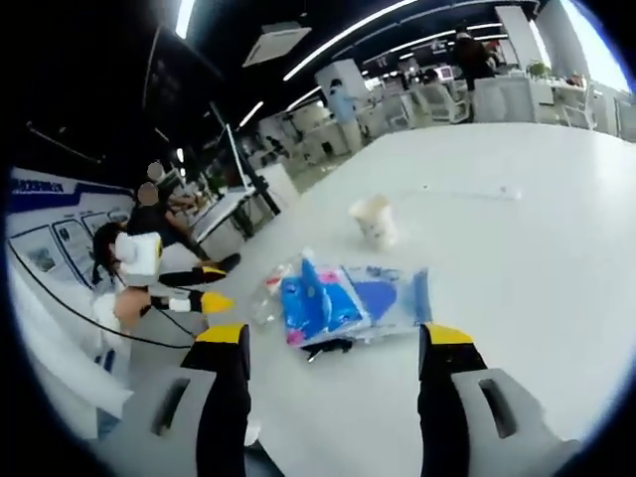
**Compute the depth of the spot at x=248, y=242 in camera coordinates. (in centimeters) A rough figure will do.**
73 cm.

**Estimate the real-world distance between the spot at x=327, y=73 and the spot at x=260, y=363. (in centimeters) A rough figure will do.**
488 cm.

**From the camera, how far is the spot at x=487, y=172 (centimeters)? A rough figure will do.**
39 cm.

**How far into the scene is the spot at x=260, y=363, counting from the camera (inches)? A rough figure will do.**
11 in.

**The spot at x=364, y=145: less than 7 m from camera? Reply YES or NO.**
YES.

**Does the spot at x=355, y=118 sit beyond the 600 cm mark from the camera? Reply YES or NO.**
NO.

